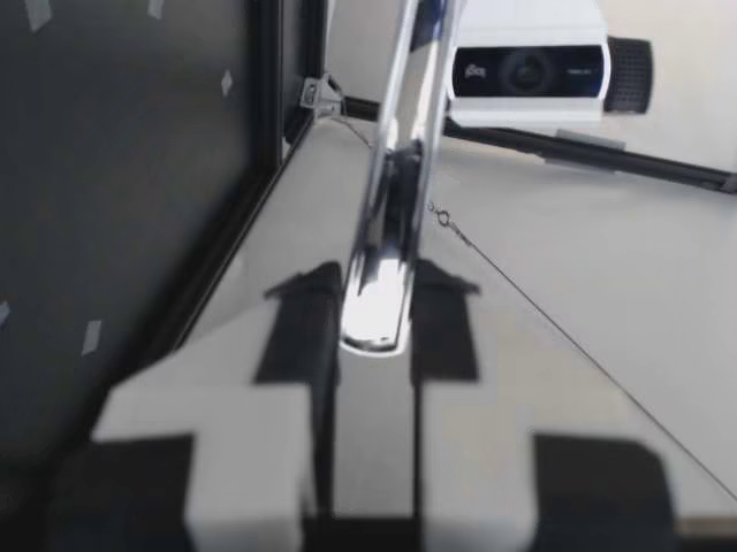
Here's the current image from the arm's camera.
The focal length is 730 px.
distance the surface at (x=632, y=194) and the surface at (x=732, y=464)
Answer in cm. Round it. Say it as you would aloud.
forty-three centimetres
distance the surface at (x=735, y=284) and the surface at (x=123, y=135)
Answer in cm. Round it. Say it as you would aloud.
seventy-three centimetres
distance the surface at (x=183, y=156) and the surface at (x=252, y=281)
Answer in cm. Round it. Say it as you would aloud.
twenty-one centimetres
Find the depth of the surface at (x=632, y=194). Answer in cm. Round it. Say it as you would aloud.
one hundred centimetres
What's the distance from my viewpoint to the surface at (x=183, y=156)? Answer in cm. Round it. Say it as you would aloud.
sixty-two centimetres
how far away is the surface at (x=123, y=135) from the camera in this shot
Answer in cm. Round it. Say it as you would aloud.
fifty centimetres
